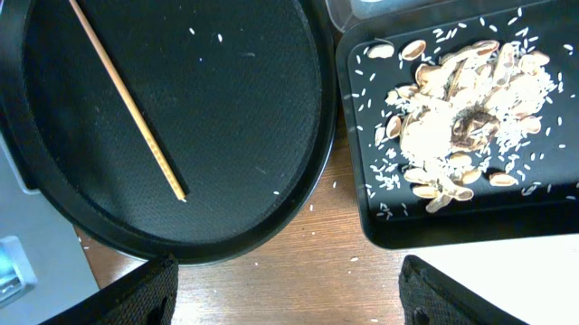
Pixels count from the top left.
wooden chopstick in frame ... yes
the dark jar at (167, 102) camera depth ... not in this picture
